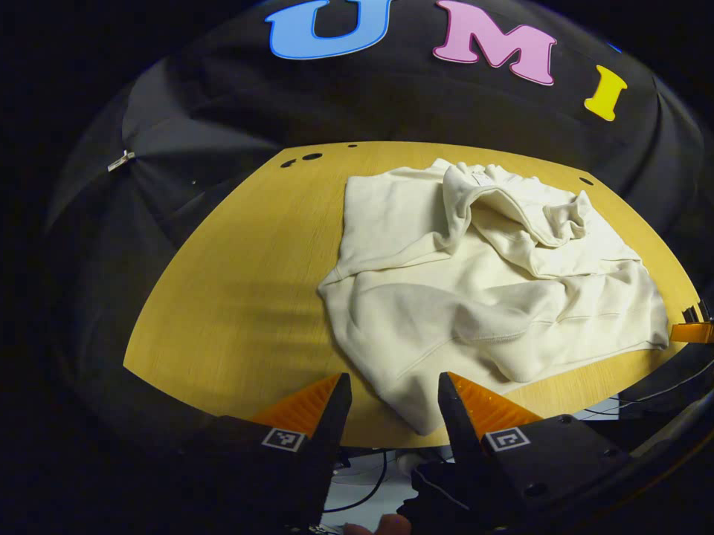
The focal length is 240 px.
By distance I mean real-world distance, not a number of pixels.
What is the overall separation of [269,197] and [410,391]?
16.89 inches

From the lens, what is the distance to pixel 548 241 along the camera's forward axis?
229mm

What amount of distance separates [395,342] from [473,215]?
204 millimetres

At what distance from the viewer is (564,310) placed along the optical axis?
0.156m

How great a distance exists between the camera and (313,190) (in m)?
0.423

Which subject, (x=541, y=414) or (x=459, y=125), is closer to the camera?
(x=541, y=414)

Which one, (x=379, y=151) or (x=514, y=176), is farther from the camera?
(x=379, y=151)

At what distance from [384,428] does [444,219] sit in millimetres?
278

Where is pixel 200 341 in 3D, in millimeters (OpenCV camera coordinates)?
(-178, 89, 211)

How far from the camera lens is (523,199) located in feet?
1.149

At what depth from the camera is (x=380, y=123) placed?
0.564 metres

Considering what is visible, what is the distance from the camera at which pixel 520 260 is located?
215 millimetres

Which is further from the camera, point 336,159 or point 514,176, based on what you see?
point 336,159

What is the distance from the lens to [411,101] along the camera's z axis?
47.4 centimetres

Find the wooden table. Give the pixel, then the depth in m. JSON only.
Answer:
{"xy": [239, 296], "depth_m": 0.251}

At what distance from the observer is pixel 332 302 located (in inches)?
8.78

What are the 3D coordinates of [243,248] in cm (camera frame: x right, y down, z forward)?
(-16.4, -3.1, 31.4)

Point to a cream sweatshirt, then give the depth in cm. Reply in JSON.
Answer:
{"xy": [484, 289], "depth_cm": 20.5}

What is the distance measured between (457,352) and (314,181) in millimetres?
431
